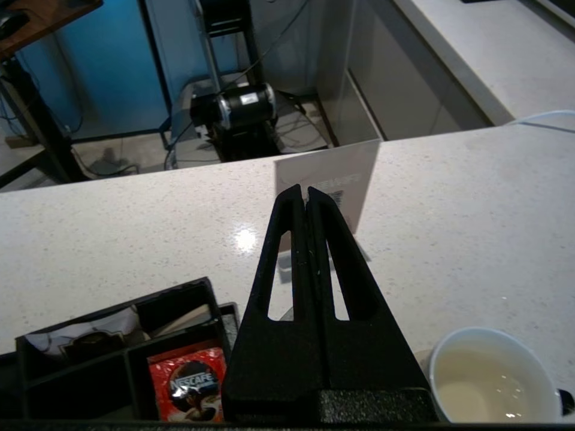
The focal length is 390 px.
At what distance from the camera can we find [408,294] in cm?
45.0

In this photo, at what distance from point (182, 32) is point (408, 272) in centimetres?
149.1

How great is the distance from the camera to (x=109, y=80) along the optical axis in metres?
1.635

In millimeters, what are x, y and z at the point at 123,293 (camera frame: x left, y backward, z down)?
(187, -433, 88)

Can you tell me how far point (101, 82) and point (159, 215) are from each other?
4.648ft

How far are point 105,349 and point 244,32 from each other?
1.228m

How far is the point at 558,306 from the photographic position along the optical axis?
0.443m

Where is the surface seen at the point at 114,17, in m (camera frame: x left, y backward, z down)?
(0.651, -1.437, -0.748)

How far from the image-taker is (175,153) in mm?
1458

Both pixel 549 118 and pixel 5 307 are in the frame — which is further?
pixel 549 118

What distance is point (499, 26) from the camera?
2.668 ft

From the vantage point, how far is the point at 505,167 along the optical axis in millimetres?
575

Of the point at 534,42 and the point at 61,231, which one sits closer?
the point at 61,231

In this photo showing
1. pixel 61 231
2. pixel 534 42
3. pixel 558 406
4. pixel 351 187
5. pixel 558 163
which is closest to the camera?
pixel 558 406

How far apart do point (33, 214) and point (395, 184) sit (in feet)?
1.612

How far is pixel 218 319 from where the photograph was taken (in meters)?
0.337

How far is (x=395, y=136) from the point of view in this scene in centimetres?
114.5

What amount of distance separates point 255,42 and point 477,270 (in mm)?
1127

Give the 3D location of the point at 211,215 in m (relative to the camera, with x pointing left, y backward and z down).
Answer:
(0.099, -0.504, 0.000)

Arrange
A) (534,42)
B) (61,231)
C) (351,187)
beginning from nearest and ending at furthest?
(351,187)
(61,231)
(534,42)

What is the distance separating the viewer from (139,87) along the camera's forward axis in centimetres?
169.8

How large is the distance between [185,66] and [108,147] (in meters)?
0.540

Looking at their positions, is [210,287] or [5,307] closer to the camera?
[210,287]
